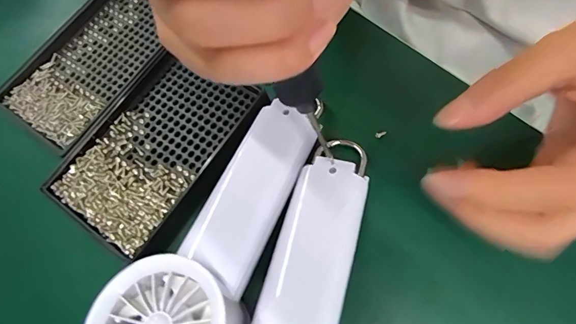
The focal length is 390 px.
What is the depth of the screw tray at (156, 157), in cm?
25.7
